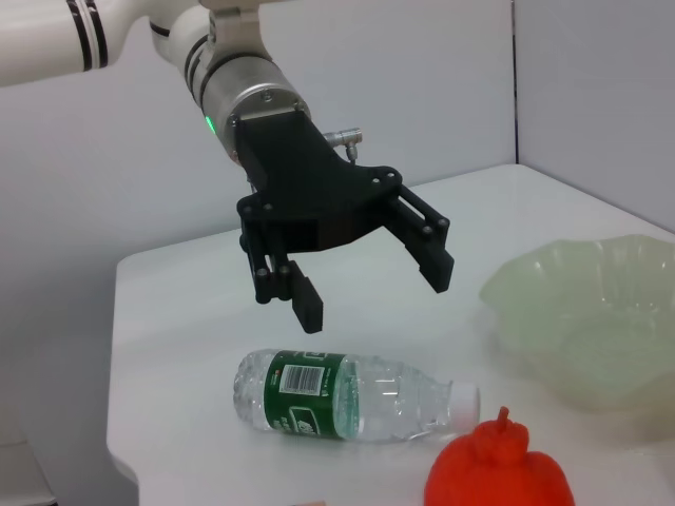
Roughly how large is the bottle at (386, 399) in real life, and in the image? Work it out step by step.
True size ≈ 17.9 cm
Opposite edges: (235, 390), (479, 406)
Apparent size = √((479 − 235)² + (406 − 390)²) = 245 px
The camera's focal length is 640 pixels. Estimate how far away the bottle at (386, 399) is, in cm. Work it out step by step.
Depth = focal length × true size ÷ apparent size = 640 × 17.9 ÷ 245 = 46.8 cm
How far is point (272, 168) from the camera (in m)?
0.35
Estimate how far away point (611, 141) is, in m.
0.76
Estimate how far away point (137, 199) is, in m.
0.85
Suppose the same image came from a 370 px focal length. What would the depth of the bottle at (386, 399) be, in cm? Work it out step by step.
Depth = focal length × true size ÷ apparent size = 370 × 17.9 ÷ 245 = 27.0 cm
